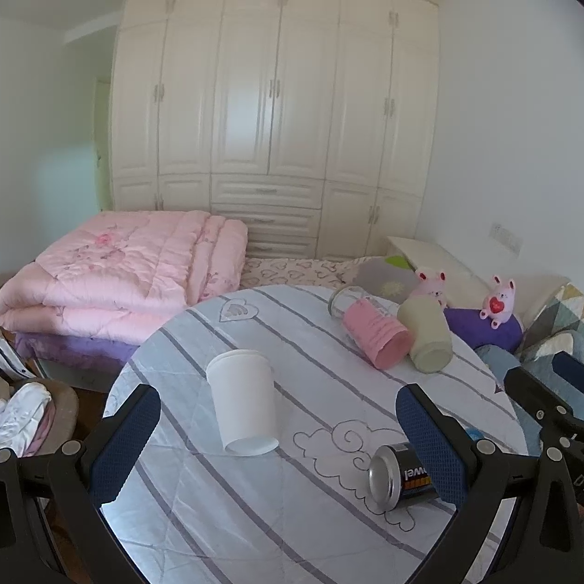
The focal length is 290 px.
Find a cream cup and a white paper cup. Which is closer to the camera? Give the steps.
Cream cup: pixel (426, 340), depth ≈ 34.2 cm
White paper cup: pixel (243, 402), depth ≈ 24.7 cm
Depths: 24.7 < 34.2
Closer to the camera: white paper cup
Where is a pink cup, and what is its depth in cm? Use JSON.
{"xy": [377, 331], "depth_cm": 35.1}
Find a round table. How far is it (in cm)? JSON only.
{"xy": [199, 517], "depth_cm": 18.6}
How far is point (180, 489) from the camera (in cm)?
20.6
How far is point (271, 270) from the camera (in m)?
1.537
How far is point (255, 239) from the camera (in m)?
2.026
